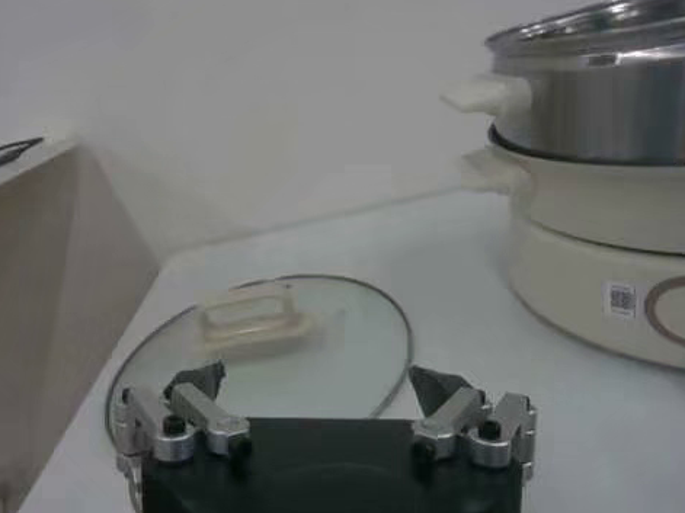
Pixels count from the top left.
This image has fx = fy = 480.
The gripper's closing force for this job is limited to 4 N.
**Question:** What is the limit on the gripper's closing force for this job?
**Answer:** The gripper's closing force is limited to 4 N.

**Question:** How far does the camera sit from point x=256, y=212 (cm)? Reply in plain English.
**Answer:** Roughly 72 centimeters.

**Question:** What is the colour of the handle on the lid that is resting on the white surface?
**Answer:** Cream or off-white

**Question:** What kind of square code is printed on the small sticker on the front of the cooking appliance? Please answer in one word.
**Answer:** QR

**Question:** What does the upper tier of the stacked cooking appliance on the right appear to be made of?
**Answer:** Stainless steel or similar metal

